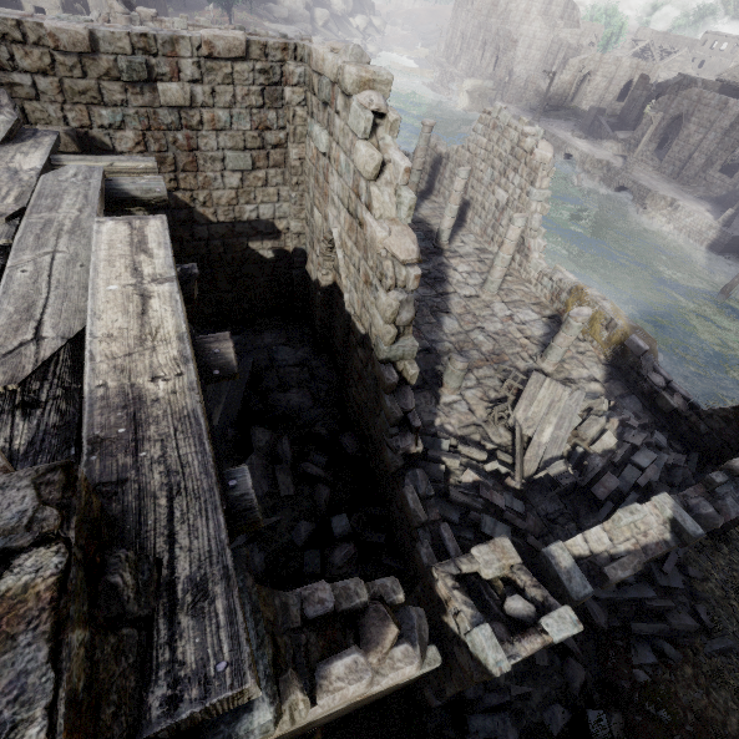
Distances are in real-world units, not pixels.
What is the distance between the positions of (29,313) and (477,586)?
6088mm

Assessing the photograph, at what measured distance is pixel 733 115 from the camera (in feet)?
105

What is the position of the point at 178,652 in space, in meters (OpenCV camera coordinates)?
(-0.78, 1.15, 1.66)

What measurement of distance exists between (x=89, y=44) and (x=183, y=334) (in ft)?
24.0

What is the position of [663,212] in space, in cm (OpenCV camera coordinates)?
(2464, -1321, 3329)

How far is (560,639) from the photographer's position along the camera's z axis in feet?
16.4

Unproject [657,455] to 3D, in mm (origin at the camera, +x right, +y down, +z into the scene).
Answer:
(7246, 2150, 10172)

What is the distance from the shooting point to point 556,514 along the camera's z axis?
9384mm

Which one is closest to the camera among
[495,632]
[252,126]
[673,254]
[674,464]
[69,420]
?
[69,420]

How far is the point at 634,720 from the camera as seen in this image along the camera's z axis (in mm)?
7412

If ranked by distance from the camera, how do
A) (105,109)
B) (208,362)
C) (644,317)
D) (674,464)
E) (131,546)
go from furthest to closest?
1. (644,317)
2. (674,464)
3. (105,109)
4. (208,362)
5. (131,546)

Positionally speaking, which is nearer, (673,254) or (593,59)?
(673,254)

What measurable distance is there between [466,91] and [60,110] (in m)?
61.5

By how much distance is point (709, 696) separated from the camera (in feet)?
26.0

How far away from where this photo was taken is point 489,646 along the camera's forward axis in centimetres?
477

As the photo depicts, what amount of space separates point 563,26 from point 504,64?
29.1m

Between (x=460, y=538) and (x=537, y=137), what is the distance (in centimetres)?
1510

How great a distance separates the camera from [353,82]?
6.31 meters

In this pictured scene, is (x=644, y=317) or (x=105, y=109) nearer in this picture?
(x=105, y=109)

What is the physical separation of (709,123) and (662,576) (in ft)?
140

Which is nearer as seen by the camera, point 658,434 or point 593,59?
point 658,434

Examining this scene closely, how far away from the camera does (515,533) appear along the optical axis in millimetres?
8501

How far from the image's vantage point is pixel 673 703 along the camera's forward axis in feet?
24.8
